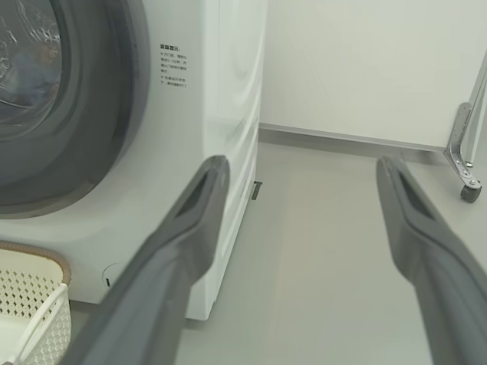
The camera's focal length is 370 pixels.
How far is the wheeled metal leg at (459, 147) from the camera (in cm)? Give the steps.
Physical size: about 25.8 cm
Edge pixels: (456, 115), (466, 201)
Size in the image = sqrt((466 - 456)^2 + (201 - 115)^2) = 87 px
Distance = focal length * physical size / size in the image = 370 * 25.8 / 87 = 109.7 cm
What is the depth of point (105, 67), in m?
0.369
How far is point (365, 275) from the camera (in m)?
0.762
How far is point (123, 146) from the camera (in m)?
0.407
